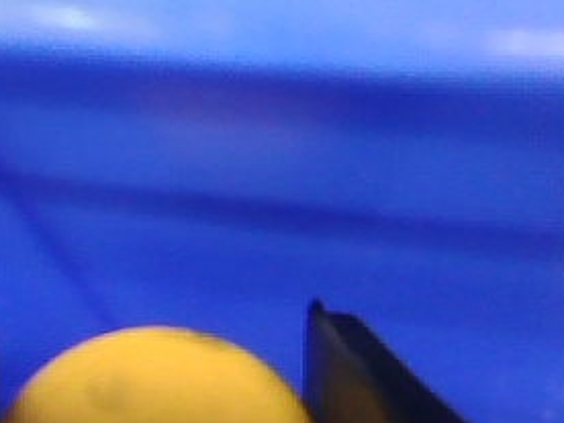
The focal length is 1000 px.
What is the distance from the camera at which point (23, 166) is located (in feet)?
0.41

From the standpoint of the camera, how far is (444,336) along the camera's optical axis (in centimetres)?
15.2

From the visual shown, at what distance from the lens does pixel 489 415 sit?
0.599 ft

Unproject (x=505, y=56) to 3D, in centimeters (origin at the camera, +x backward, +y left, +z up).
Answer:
(-9.5, -2.0, 1.4)

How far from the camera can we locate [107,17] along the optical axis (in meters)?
0.10

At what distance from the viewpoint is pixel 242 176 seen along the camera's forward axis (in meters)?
0.12

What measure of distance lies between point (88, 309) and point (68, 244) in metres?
0.03

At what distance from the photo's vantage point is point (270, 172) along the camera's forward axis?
117mm

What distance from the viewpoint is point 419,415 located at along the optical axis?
93 mm

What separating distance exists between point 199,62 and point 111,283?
0.215 feet

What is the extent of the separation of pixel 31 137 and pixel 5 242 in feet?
0.12

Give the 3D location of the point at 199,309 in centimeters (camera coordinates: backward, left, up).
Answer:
(-16.1, 1.3, -1.6)

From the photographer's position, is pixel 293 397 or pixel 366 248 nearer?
pixel 293 397

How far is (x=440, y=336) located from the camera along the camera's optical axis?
0.15m

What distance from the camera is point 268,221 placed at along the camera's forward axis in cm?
12.8

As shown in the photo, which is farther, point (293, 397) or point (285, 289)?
point (285, 289)

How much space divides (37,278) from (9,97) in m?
0.06

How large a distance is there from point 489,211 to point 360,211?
0.01 m

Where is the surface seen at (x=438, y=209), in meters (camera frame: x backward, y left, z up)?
(-0.118, -0.017, 0.000)
